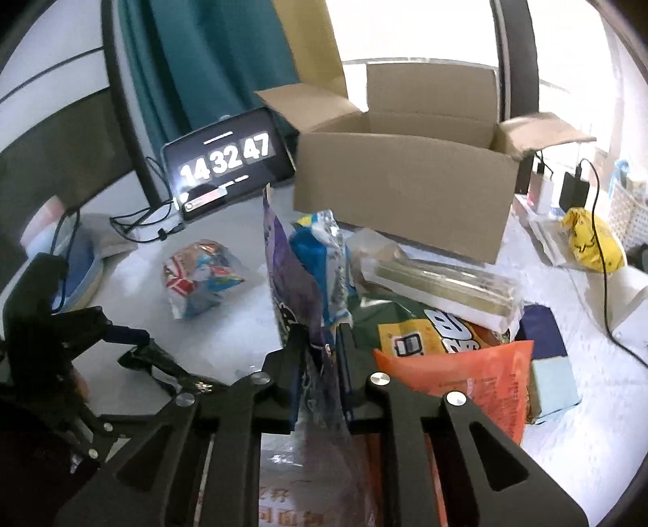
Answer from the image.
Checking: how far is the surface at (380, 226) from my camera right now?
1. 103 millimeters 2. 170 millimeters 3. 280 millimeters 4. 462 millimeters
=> 3
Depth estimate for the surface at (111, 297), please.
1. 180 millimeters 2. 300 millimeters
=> 2
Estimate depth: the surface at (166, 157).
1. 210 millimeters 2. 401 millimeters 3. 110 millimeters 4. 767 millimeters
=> 2
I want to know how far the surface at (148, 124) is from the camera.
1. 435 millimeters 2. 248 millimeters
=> 1
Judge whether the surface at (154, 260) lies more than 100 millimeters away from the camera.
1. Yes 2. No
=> 1
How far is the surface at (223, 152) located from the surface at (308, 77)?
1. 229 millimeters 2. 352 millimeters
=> 1
